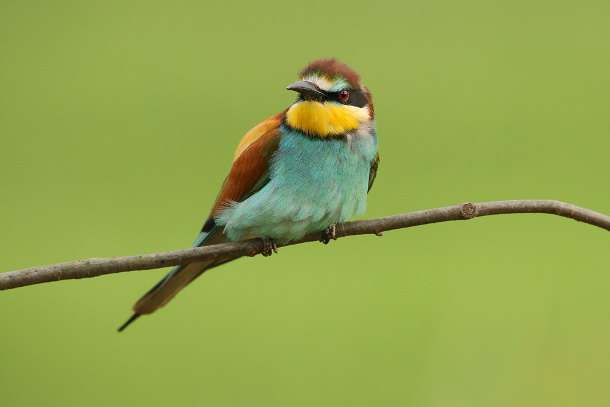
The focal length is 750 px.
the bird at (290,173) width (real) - 8 cm
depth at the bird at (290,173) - 46 cm
